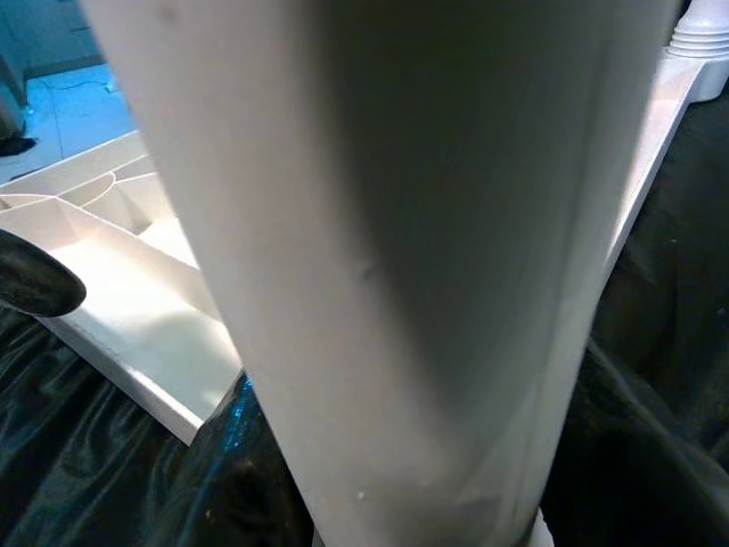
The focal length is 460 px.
Is the surface at (x=703, y=312) or is the surface at (x=568, y=431) the farther one from the camera? Return JSON.
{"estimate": "surface at (x=703, y=312)"}
Is the surface at (x=422, y=52) or is the surface at (x=584, y=521) the farther one from the camera? Return JSON.
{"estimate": "surface at (x=584, y=521)"}
Is the surface at (x=152, y=332) or is the surface at (x=37, y=441) the farther one from the camera? Return JSON.
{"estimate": "surface at (x=152, y=332)"}
Estimate depth: the surface at (x=681, y=312). I need it in centimetres. Return JSON.
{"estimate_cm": 21.3}
Measure the surface at (x=584, y=521) to the surface at (x=681, y=312), straight line. I need it in centimetres. Return JSON.
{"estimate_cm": 19.3}
